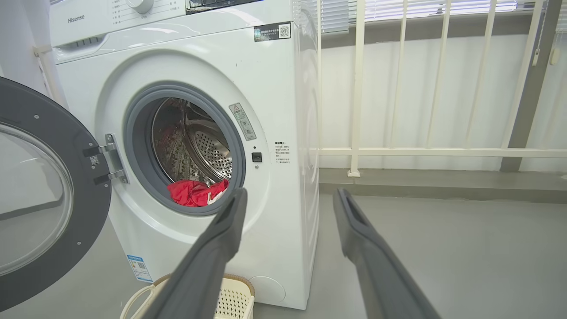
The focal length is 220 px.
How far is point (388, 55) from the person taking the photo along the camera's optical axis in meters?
1.209

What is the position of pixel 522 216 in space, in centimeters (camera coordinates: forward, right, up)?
(95.8, 113.1, -19.1)

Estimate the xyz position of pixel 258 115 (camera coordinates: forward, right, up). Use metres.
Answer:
(0.433, -0.049, 0.121)

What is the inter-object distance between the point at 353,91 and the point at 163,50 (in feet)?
3.699

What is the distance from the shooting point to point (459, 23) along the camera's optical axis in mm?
1045

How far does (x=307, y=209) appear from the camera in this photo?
555 mm

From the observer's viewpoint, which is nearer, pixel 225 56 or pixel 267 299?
pixel 225 56

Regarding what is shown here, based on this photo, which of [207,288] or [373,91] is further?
[373,91]

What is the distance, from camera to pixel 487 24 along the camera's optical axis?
969 mm

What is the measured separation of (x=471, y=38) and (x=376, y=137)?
0.666 meters

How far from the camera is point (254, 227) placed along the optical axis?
0.536 metres

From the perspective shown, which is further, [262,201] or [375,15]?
[375,15]

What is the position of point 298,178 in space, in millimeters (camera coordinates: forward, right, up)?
(465, 34, -4)

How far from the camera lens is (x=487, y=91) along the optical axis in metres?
1.134

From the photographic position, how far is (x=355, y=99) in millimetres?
1236

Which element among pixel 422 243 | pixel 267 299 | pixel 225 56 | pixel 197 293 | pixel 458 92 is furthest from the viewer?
pixel 458 92

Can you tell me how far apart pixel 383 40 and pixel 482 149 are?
0.825 meters

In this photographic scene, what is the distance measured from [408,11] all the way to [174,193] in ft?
4.659

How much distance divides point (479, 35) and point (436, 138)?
0.545m

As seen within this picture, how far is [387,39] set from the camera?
1.185 m

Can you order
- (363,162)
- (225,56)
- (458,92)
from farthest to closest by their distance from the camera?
1. (363,162)
2. (458,92)
3. (225,56)

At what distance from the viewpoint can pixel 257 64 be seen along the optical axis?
15.74 inches

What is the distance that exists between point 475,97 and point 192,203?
4.644ft
